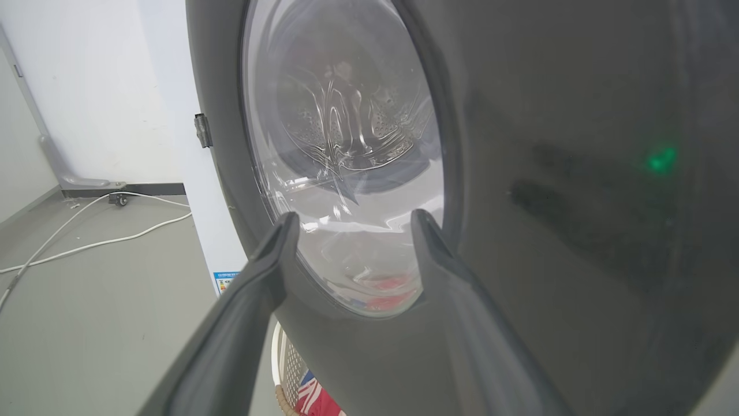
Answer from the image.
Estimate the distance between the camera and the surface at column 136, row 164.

Estimated at 0.998 meters.

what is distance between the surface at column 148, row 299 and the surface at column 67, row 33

approx 0.800 meters

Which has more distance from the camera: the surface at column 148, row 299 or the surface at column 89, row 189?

The surface at column 89, row 189, I'd say.

